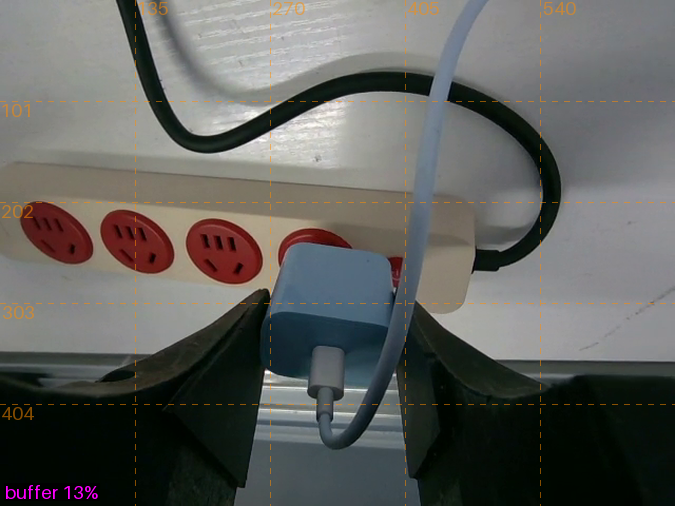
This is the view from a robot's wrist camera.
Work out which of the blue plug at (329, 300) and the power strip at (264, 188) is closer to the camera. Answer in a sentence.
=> That would be the blue plug.
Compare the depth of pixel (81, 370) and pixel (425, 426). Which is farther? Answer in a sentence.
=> Pixel (81, 370), it's more distant.
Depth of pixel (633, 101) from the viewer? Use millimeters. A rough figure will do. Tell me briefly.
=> Maybe 151 mm.
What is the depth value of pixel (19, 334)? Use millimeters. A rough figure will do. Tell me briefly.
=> 328 mm or so.
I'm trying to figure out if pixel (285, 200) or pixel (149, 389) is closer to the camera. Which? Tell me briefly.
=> Going with pixel (149, 389).
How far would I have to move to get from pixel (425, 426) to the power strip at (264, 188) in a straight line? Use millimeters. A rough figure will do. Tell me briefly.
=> Roughly 140 mm.
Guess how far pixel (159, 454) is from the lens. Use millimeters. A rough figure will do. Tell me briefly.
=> Depth: 63 mm.
